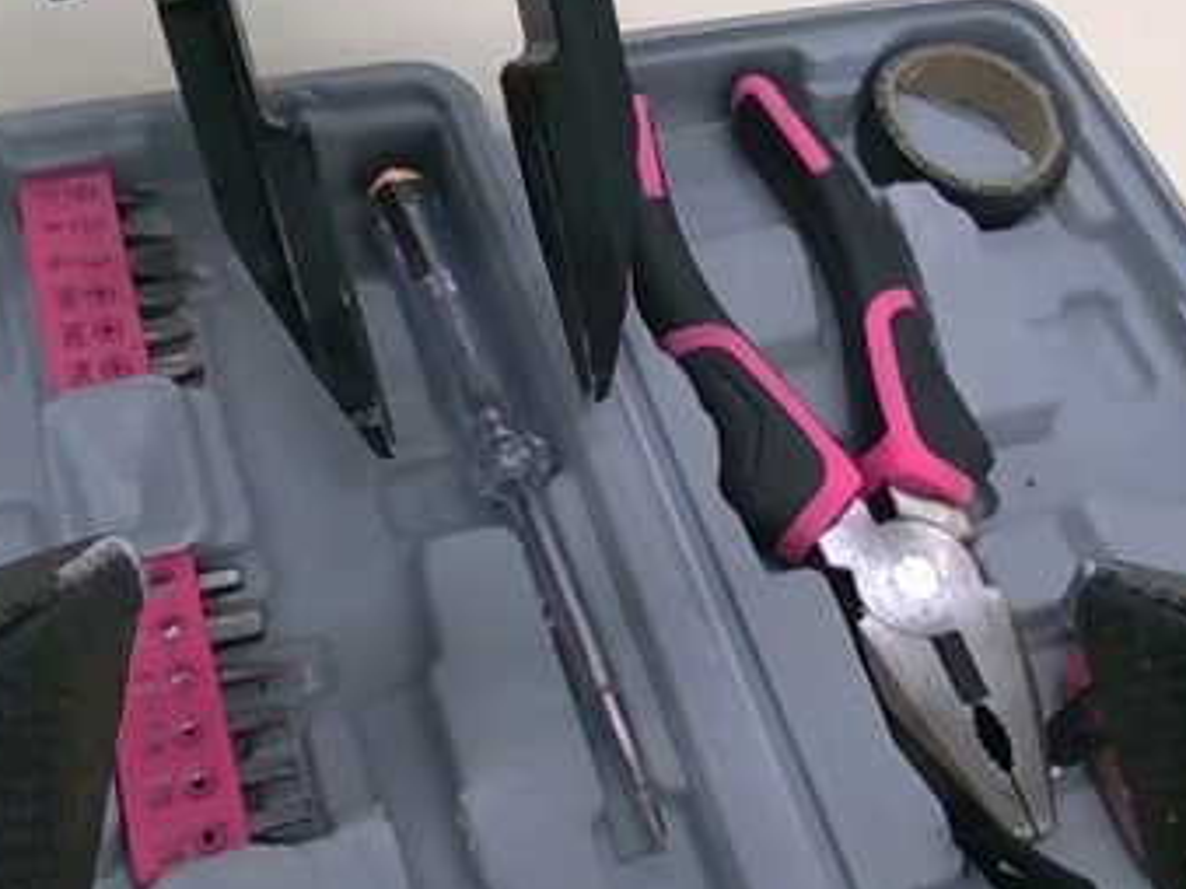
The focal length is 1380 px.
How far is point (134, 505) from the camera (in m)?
0.21
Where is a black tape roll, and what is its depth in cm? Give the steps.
Position in the image: (953, 75)
Endpoints: (869, 90), (1063, 171)
Size in the image = √((1063 − 869)² + (171 − 90)²) = 210 px
Real size ≈ 4.1 cm
Depth = focal length × real size / size in the image = 1380 × 4.1 / 210 = 26.9 cm
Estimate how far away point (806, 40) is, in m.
0.27
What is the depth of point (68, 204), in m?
0.23
